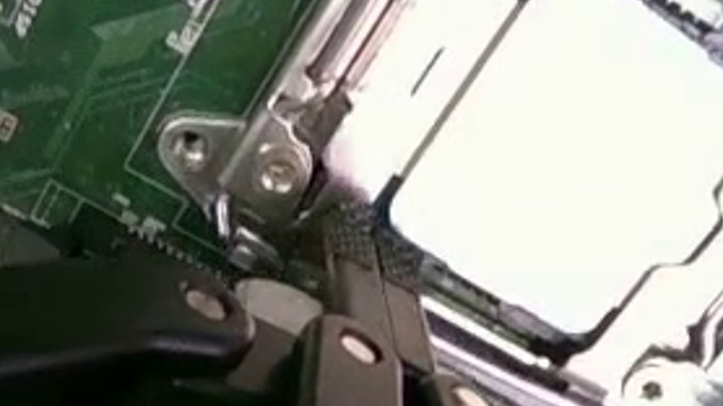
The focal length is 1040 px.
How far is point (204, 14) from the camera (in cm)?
14.4
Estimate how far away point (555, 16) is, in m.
0.135
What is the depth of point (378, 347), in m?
0.121
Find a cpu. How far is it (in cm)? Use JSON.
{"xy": [594, 131], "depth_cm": 14.2}
